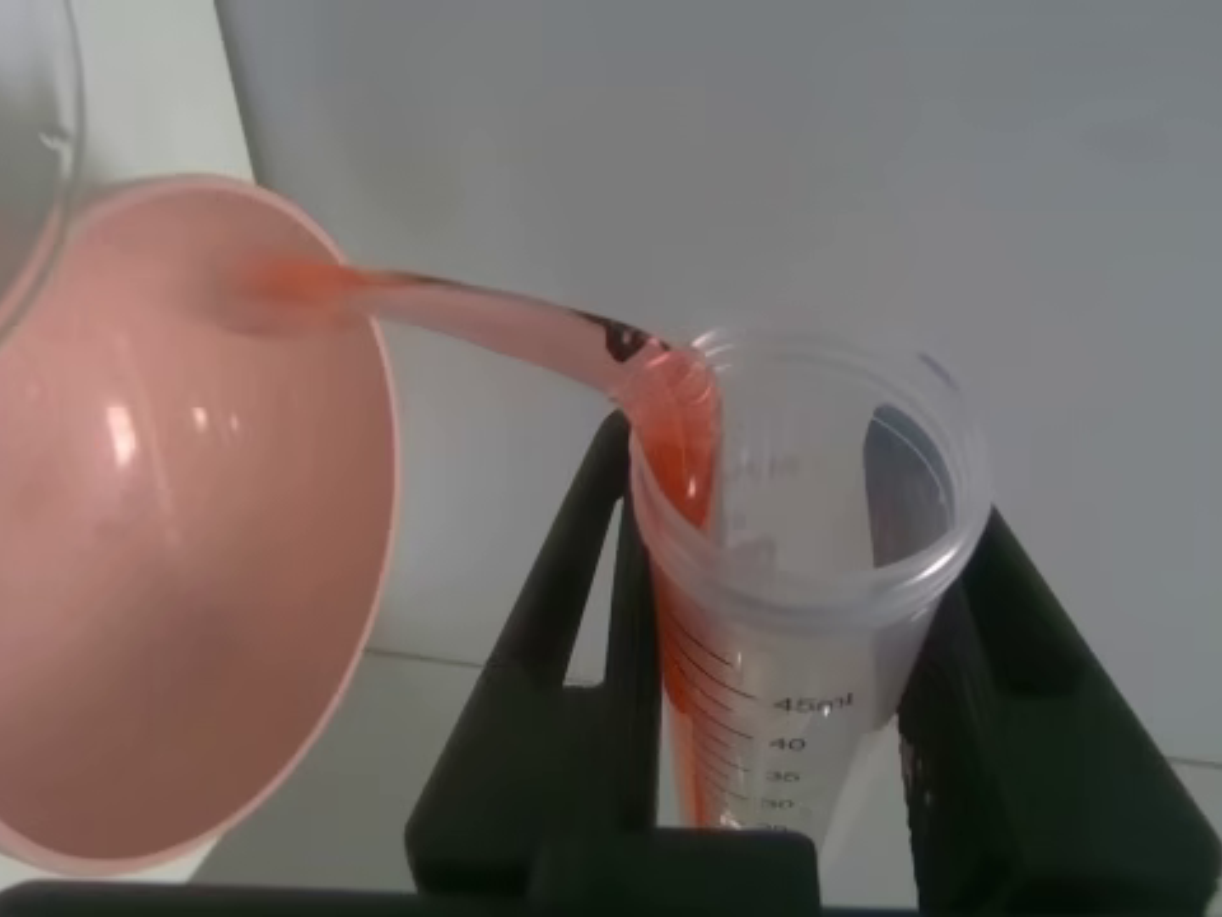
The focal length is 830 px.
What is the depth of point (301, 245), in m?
0.206
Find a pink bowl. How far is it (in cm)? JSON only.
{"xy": [133, 551], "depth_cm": 21.8}
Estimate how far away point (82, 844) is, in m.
0.159
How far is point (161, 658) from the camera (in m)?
0.221
